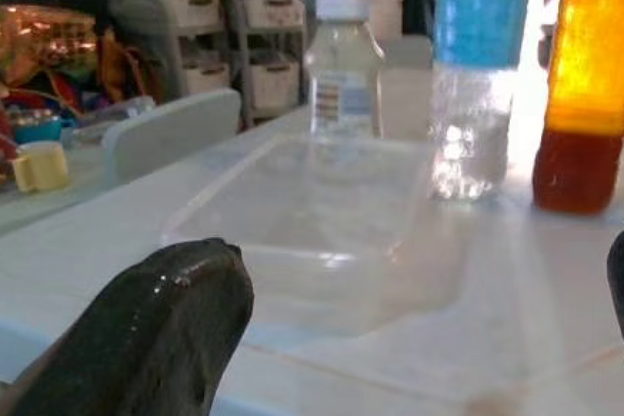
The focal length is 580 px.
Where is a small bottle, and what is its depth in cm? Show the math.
Location: (344, 59)
Endpoints: (306, 62), (383, 62)
Apparent size = 383 - 306 = 77 px
Physical size ≈ 5.5 cm
Depth = focal length · physical size / apparent size = 580 · 5.5 / 77 = 41.4 cm
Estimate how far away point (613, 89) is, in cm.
36.1
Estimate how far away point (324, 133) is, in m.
0.425
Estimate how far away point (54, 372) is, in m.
0.060
